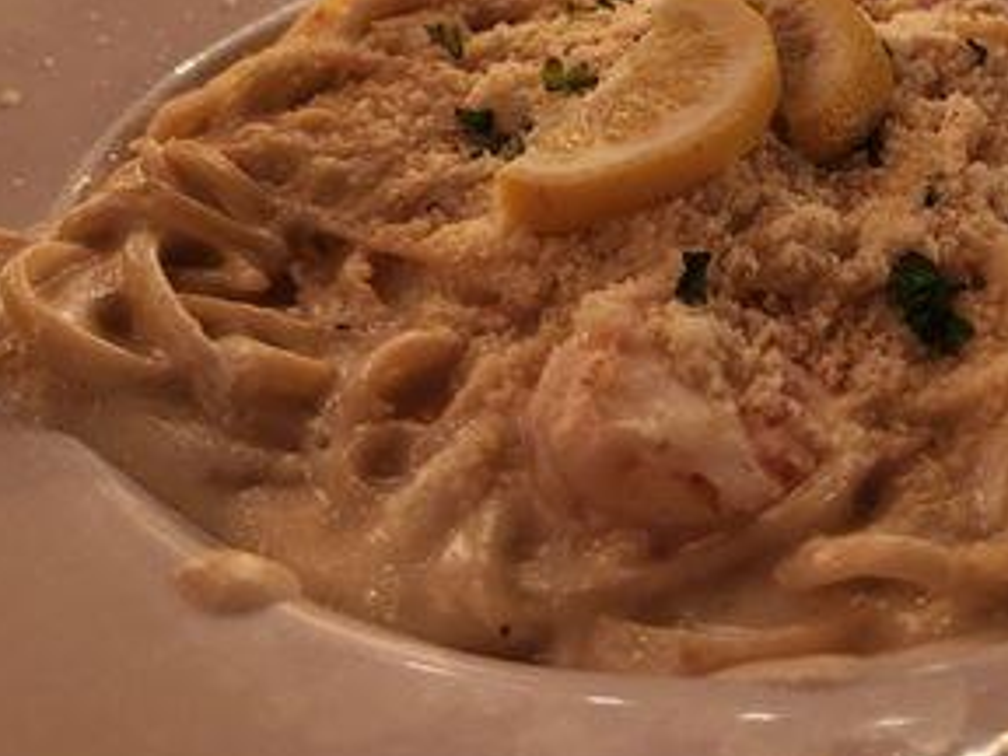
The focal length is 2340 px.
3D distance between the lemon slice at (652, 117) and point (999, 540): 8 centimetres
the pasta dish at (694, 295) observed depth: 36 centimetres
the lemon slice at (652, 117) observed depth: 37 centimetres
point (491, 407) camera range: 36 centimetres
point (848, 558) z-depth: 33 centimetres
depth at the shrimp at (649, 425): 34 centimetres
